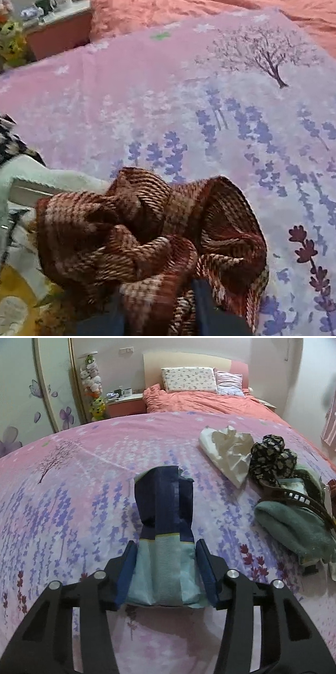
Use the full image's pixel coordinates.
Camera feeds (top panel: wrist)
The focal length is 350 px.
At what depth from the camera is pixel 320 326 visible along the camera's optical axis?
4.61 inches

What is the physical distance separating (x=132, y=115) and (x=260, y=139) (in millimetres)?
97

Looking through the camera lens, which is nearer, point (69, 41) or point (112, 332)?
point (112, 332)

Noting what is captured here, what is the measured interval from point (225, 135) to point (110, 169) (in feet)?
0.24

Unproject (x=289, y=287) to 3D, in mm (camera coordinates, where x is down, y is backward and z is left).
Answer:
(49, -134, -51)

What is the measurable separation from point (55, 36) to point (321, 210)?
197.6cm

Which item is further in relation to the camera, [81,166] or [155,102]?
[155,102]

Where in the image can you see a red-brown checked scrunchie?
[153,237]

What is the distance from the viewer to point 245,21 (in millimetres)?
361

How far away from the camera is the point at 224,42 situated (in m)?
0.33

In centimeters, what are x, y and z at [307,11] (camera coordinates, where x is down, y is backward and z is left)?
(-55.1, -106.1, -47.9)

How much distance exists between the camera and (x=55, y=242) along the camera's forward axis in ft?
0.40

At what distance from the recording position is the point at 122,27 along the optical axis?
4.060 feet

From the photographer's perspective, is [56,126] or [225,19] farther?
[225,19]

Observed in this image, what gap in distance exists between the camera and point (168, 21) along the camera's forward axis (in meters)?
1.18

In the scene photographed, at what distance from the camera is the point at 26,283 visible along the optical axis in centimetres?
13.6

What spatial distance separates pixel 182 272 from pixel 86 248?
36mm

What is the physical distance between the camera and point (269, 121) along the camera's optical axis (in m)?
0.22
